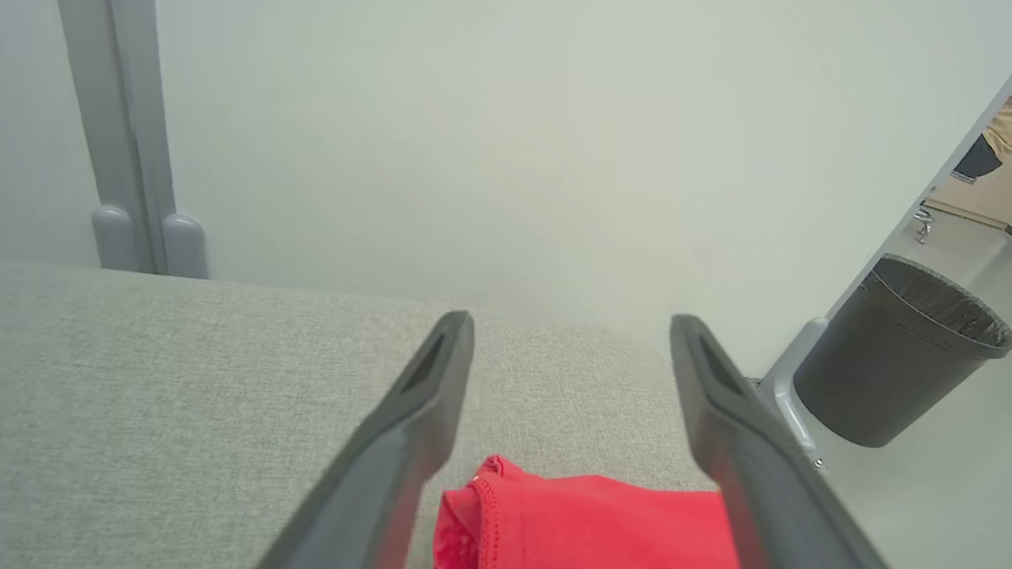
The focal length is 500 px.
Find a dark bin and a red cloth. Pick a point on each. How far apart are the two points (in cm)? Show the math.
Dark bin: at (914, 332), depth ≈ 83.7 cm
Red cloth: at (582, 562), depth ≈ 21.3 cm
Gap across the image ≈ 60.4 cm
Depth gap = 83.7 - 21.3 = 62.4 cm
Total distance = sqrt(gap across the image^2 + depth gap^2) = sqrt(60.4^2 + 62.4^2) = 86.8 cm
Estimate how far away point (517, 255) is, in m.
0.662
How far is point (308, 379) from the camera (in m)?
0.285
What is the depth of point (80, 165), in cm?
50.1
